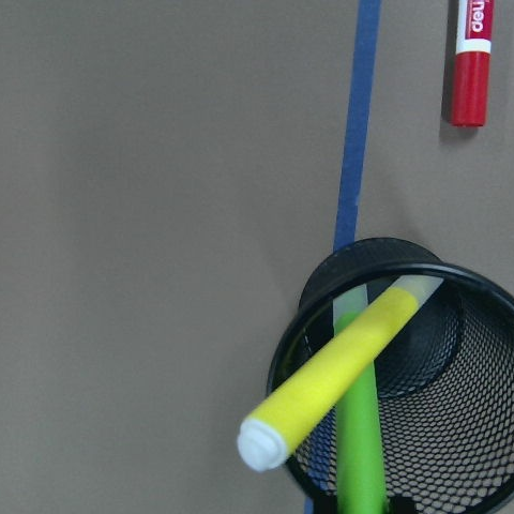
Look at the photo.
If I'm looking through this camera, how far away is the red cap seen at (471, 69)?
It's roughly 216 millimeters from the lens.
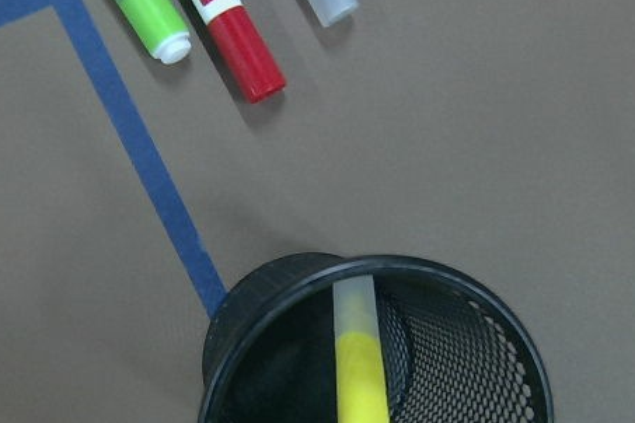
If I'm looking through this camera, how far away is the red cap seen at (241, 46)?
It's roughly 227 millimeters from the lens.
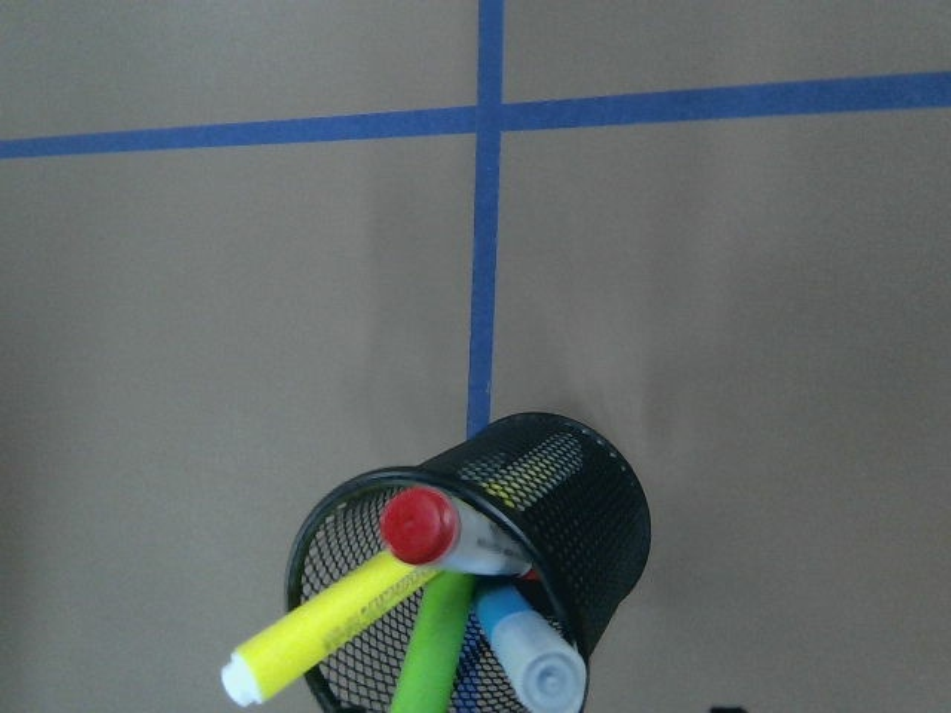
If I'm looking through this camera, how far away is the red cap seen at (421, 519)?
It's roughly 141 millimeters from the lens.
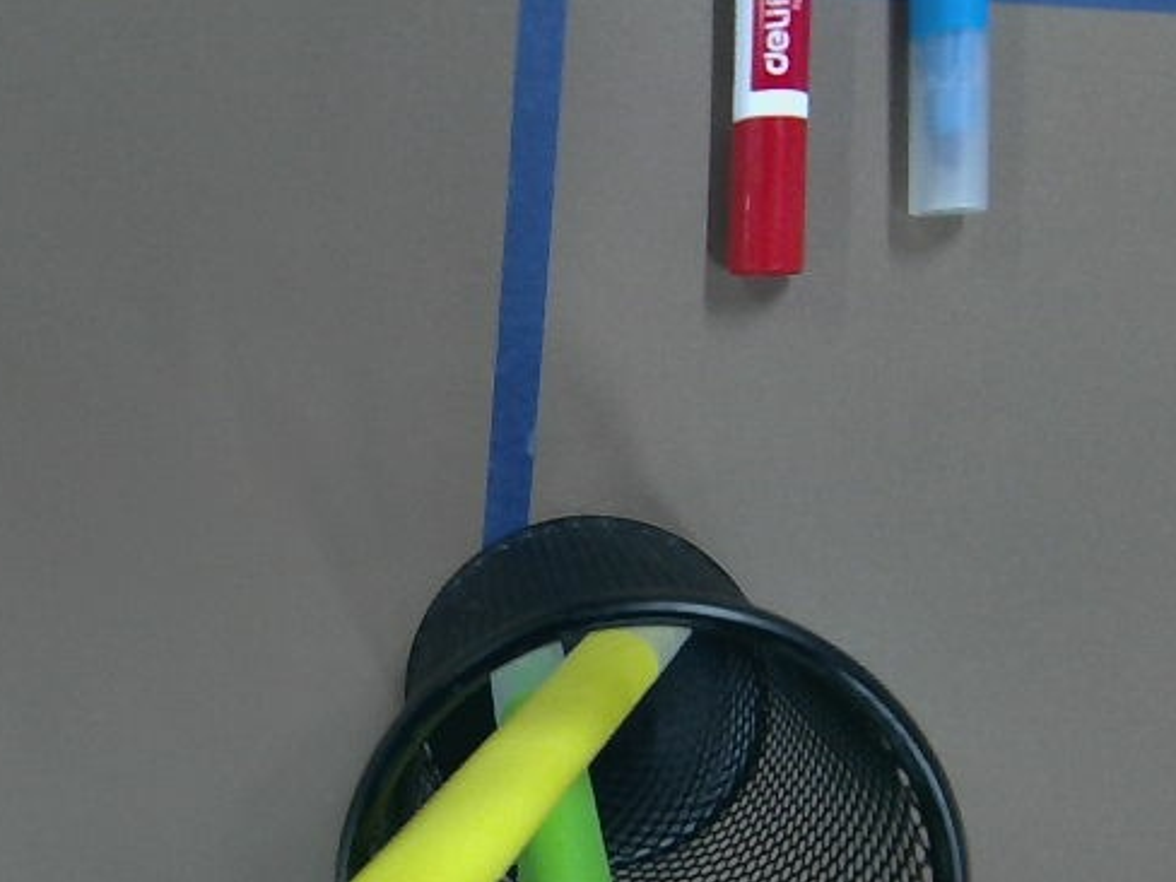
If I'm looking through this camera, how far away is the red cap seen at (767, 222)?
It's roughly 229 millimeters from the lens.
